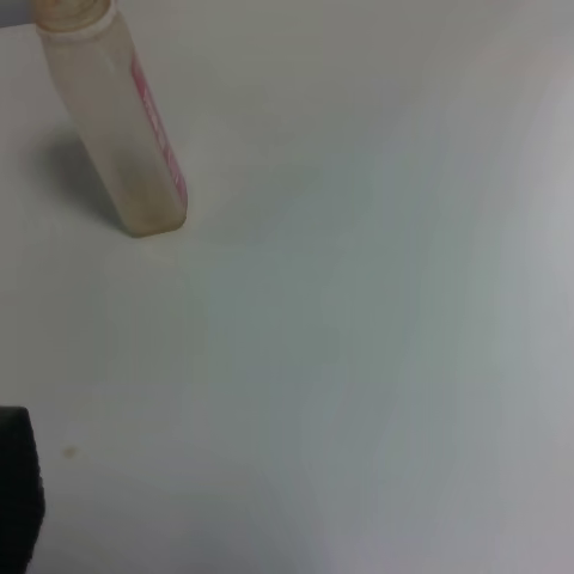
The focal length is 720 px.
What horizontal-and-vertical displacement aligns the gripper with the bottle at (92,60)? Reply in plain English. 10.7 centimetres left and 4.5 centimetres up in the end effector's frame.
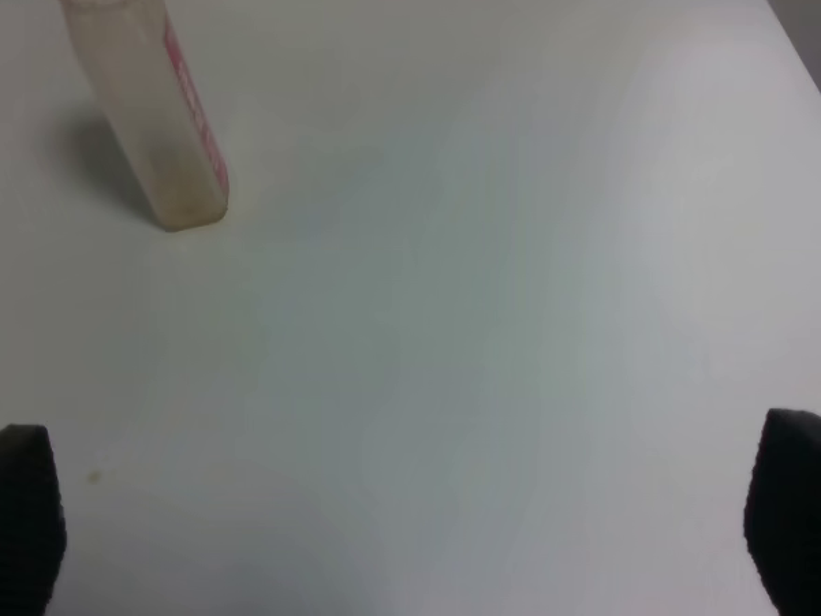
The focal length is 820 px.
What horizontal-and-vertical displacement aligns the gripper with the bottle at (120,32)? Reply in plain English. 10.8 centimetres left and 4.4 centimetres up in the end effector's frame.
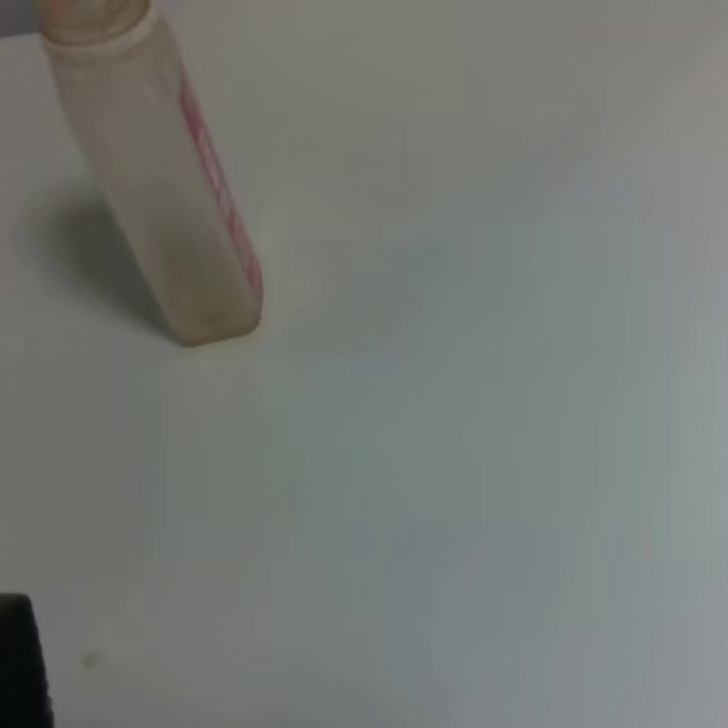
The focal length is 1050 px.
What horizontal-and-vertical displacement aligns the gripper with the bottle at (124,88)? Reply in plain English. 10.7 centimetres left and 4.5 centimetres up in the end effector's frame.
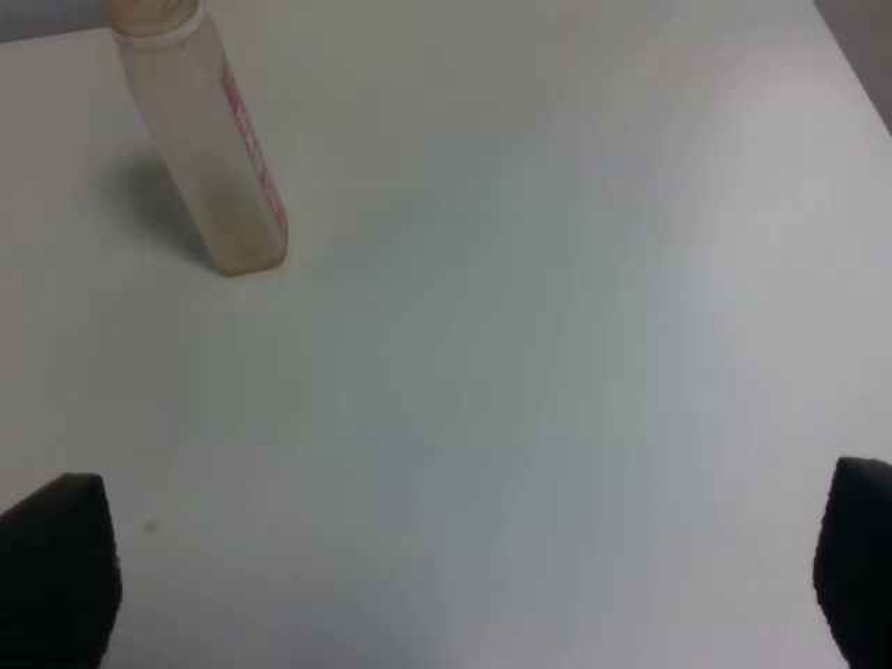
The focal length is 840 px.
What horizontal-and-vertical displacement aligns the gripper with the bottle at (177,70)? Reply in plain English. 10.7 centimetres left and 4.5 centimetres up in the end effector's frame.
